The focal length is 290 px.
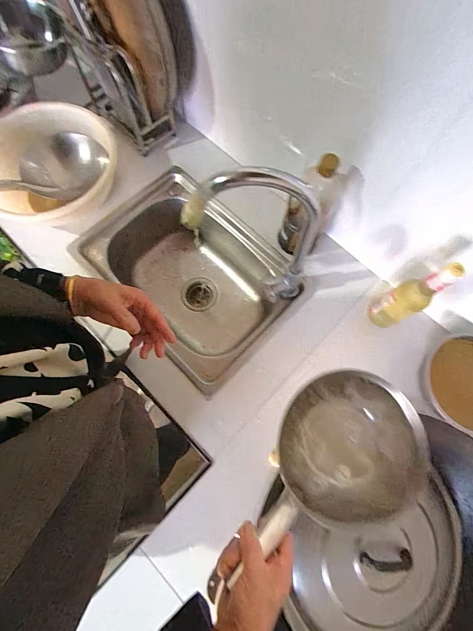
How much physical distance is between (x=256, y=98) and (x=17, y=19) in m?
0.647

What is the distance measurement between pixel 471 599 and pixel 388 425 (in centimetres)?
51.8

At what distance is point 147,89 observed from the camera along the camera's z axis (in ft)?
2.230

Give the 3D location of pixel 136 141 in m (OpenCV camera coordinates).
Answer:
(-0.268, -0.468, 0.774)

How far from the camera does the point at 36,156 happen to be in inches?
28.42

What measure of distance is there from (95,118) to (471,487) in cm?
124.9

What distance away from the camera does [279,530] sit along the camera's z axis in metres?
0.380

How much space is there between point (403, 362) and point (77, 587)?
2.138 ft

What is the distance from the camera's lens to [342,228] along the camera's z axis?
0.701 metres

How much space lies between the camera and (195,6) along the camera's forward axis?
26.75 inches

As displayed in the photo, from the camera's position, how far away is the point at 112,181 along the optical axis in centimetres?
78.2

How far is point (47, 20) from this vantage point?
73.6 cm

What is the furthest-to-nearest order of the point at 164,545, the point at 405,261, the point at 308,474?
the point at 405,261 → the point at 164,545 → the point at 308,474

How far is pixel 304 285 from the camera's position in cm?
70.5

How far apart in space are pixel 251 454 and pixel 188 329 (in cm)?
39.8

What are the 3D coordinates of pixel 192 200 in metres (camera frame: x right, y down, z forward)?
(-0.064, -0.169, 0.421)

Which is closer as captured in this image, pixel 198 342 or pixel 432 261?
pixel 432 261

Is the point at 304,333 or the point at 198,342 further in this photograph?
the point at 198,342

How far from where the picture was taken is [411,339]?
641 mm

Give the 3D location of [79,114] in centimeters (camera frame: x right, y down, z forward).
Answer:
(-39.6, -50.7, 72.7)

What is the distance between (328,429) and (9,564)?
15.85 inches

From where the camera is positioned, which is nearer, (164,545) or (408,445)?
(408,445)

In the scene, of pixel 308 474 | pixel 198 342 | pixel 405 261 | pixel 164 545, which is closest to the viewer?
pixel 308 474
